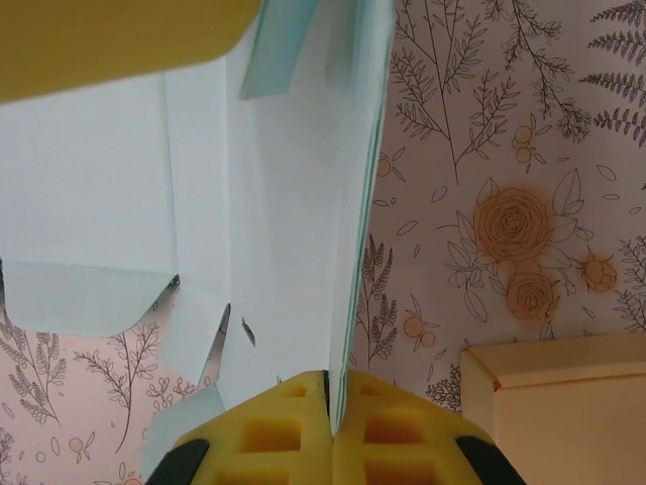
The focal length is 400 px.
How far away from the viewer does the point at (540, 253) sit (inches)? 8.5 inches
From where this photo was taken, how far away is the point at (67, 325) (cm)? 20.3 centimetres
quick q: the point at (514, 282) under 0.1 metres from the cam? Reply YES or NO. NO
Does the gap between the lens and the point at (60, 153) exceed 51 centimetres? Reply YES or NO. NO
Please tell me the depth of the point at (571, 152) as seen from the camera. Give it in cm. 21.0 centimetres
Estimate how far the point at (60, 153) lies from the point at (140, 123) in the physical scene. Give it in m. 0.046 metres
